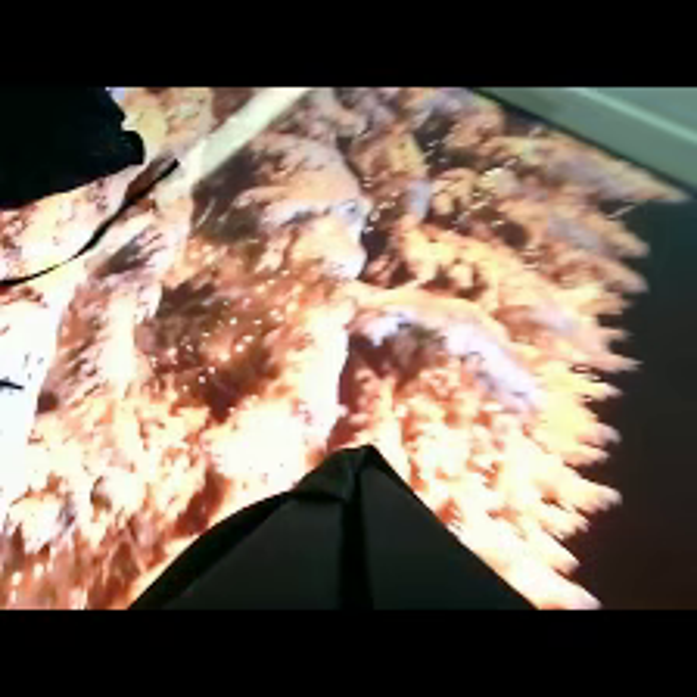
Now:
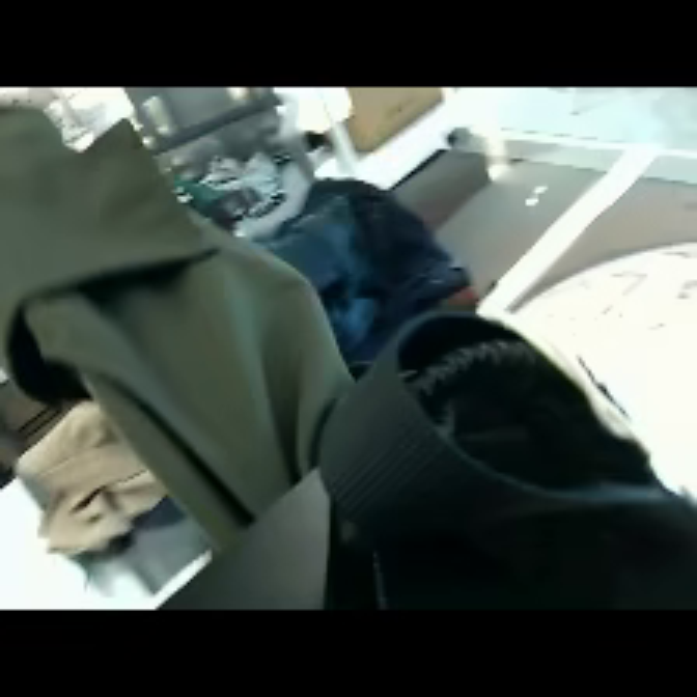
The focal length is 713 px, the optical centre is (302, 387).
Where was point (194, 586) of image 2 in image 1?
on the gripper
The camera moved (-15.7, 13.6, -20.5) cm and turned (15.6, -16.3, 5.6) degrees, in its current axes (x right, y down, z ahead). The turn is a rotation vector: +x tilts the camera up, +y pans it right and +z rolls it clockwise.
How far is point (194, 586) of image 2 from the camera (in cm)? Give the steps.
Same point in image 1: it moves with the camera, so can't triangulate
Depth by eye ≈ 11.0 cm
